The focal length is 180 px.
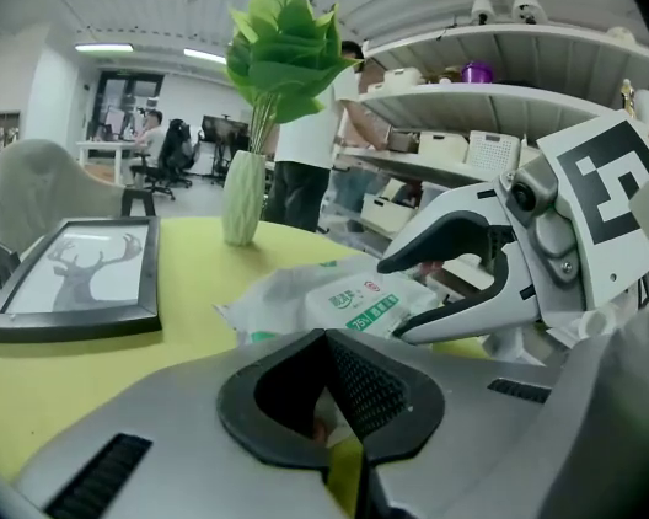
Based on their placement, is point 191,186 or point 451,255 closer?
point 451,255

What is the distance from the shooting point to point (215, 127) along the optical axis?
352.3 cm

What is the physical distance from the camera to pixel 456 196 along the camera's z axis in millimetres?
125

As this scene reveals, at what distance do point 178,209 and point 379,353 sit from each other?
8.958 ft

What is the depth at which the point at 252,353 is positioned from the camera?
0.255ft

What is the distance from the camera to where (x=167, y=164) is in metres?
1.806

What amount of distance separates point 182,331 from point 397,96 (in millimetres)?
1407

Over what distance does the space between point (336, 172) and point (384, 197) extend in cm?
41.7

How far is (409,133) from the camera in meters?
1.397

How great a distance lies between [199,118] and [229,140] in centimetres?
94.3

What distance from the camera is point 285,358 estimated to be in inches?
2.96

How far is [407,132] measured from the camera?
1400mm

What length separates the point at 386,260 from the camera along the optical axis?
6.16 inches

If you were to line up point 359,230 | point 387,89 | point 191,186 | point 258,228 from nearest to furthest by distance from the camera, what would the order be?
point 258,228
point 387,89
point 359,230
point 191,186

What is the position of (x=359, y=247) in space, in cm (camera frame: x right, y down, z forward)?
(21.2, -6.9, 111.1)

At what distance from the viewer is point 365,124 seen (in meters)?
0.790

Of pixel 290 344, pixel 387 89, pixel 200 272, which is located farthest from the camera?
pixel 387 89

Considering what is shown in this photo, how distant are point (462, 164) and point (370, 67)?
5.380 feet

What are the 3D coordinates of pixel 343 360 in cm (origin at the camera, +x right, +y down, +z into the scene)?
(1.0, 5.1, 8.9)

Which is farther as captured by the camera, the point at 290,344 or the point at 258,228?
the point at 258,228

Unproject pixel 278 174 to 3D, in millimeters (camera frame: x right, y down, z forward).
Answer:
(-262, -483, 963)

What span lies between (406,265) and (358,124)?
94.2 centimetres

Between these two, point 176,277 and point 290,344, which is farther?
point 176,277
